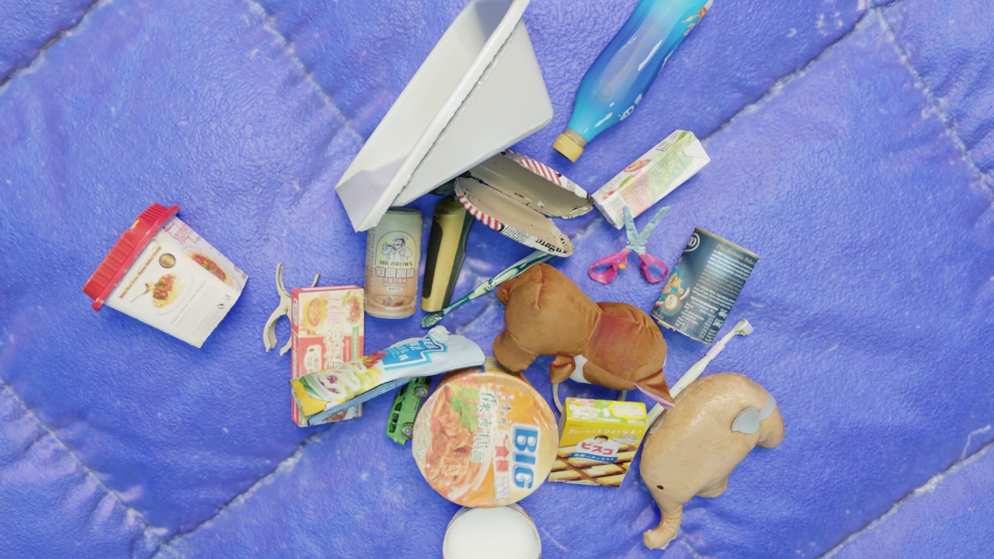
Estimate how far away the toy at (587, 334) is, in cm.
76.0
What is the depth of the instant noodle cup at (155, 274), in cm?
74.9
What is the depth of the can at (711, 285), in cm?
78.0
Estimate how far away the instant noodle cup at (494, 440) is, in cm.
78.3
